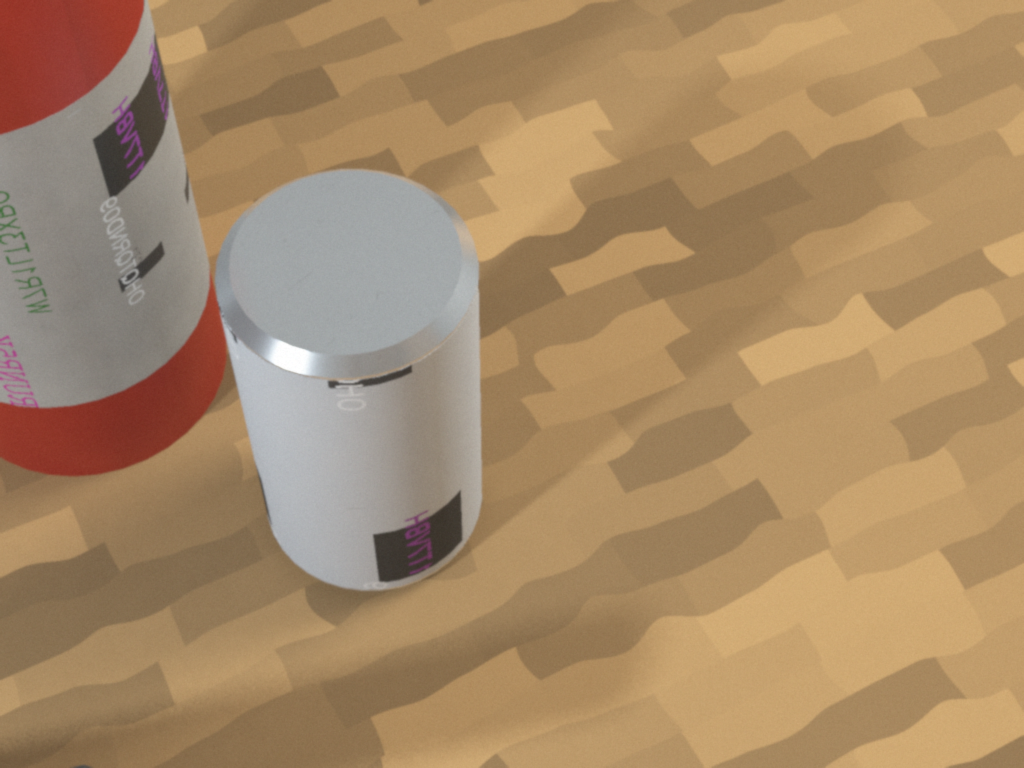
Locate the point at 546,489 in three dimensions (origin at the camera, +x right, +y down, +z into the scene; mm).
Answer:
(11, 33, 524)

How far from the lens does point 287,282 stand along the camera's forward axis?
41.6 centimetres

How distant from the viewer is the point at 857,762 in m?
0.476

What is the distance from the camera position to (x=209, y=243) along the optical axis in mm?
577

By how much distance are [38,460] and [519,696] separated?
0.166 m

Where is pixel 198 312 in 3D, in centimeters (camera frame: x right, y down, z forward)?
(-9.5, -2.2, 50.8)

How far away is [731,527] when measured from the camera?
517 mm

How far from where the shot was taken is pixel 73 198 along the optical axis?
0.426 m

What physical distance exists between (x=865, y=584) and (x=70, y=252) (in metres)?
0.250

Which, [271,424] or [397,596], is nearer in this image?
[271,424]

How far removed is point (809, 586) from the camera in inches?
19.94

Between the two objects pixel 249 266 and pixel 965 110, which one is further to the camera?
pixel 965 110

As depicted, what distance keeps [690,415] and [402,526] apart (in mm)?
115

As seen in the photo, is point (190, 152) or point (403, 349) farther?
point (190, 152)

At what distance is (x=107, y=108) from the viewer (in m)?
0.415

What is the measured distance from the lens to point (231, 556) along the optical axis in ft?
1.675

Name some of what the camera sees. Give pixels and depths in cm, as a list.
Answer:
- can (358, 372): 40.5 cm

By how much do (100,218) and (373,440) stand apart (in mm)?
92
